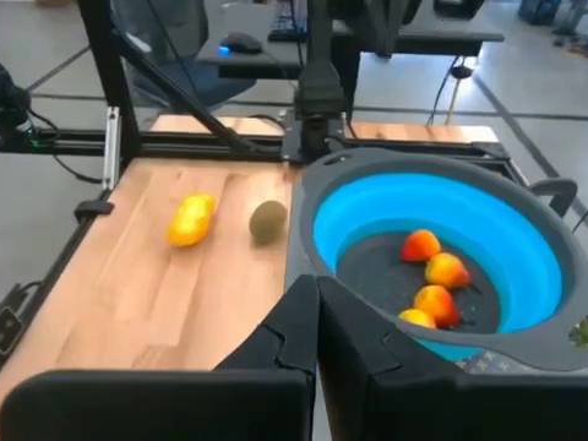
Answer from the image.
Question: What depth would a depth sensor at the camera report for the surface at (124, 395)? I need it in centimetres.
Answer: approximately 3.3 centimeters

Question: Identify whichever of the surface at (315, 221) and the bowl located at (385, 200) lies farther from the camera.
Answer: the bowl located at (385, 200)

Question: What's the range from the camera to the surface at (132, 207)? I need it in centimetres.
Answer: approximately 66.4 centimeters

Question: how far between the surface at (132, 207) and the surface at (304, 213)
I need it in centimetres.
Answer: approximately 45.5 centimeters

